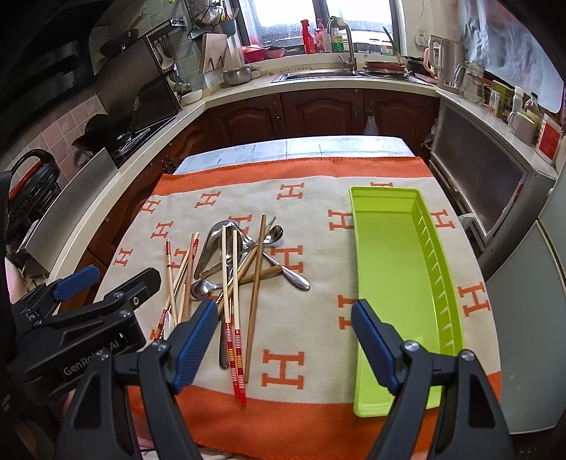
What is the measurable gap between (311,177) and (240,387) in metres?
0.372

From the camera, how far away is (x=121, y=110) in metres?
0.501

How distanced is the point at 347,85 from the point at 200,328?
3.185ft

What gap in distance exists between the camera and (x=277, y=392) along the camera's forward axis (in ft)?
0.626

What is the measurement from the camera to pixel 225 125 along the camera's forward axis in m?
0.896

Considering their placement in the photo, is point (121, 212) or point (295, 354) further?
point (121, 212)

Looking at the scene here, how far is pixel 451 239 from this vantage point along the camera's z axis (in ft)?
0.868

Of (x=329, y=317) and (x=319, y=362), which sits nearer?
(x=319, y=362)

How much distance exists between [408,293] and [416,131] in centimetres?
94.9

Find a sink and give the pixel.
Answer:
(318, 74)

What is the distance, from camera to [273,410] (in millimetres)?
177

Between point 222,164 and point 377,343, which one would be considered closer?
point 377,343

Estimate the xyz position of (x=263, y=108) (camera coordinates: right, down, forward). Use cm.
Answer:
(-9.0, -59.9, 81.8)

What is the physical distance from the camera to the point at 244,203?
390 mm

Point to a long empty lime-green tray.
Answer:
(393, 269)

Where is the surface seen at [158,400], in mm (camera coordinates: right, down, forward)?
(-39, 49, 46)

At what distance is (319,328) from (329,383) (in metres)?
0.065

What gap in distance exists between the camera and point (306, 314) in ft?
0.806

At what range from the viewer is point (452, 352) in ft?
0.506
